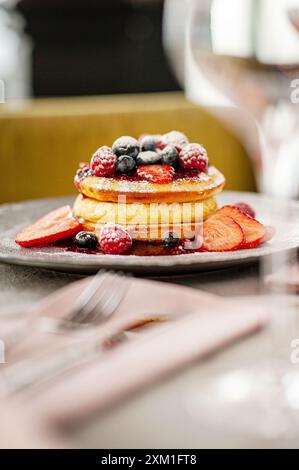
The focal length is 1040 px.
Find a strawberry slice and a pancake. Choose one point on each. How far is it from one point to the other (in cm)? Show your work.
Strawberry slice: at (50, 228), depth ≈ 73.5 cm
Pancake: at (154, 190), depth ≈ 73.8 cm
Difference in the image plane ≈ 7.9 cm
Depth difference = 73.8 - 73.5 = 0.3 cm
Straight-line distance = √(difference in the image plane² + depth difference²) = √(7.9² + 0.3²) = 7.9 cm
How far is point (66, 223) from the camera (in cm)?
74.2
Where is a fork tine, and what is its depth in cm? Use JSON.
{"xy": [87, 297], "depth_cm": 54.0}
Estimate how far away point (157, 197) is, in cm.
74.3
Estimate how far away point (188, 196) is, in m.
0.752
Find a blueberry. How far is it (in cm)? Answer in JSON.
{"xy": [126, 147], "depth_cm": 74.6}
